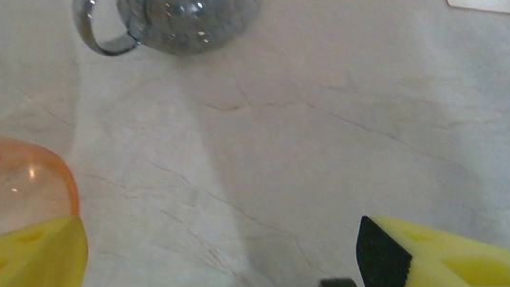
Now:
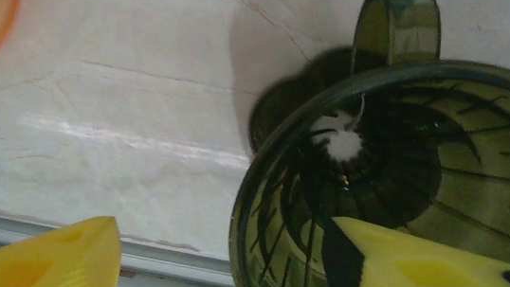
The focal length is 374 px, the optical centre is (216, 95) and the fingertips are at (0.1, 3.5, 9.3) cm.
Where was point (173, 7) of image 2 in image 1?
[180, 279]
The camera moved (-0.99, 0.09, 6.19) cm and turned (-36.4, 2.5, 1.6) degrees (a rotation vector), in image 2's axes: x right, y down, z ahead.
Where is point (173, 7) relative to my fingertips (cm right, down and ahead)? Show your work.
Same point in image 1: (180, 279)
Lens distortion: small, but there's too little parallax to triangulate reliably
Depth ≈ 17.3 cm
Right of the camera = (x − centre x) × depth ÷ focal length = (173 − 216) × 17.3 ÷ 374 = -2.0 cm
Down from the camera = (y − centre y) × depth ÷ focal length = (7 − 95) × 17.3 ÷ 374 = -4.1 cm
From the fingertips = (right, down, depth) − fingertips = (-2.0, -4.1, 17.3) − (0.1, 3.5, 9.3) = (-2.1, -7.6, 8.0) cm
Is that point where the fingertips would close? no
